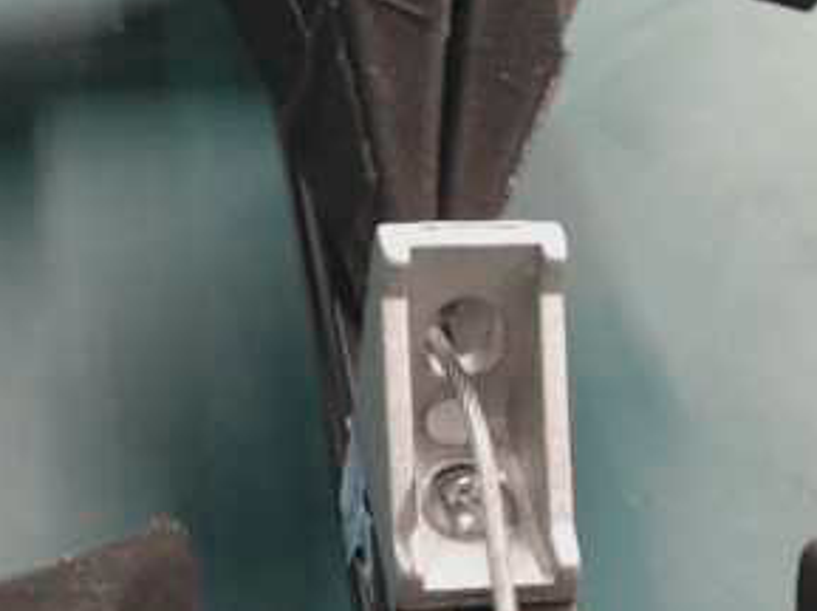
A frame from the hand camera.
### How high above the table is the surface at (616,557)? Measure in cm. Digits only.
0.0

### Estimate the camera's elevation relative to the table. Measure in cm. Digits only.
17.0

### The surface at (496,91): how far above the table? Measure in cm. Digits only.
6.7

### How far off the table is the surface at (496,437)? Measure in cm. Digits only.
4.3

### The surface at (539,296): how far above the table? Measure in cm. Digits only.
5.8

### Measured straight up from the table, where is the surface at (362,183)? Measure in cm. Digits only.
5.9

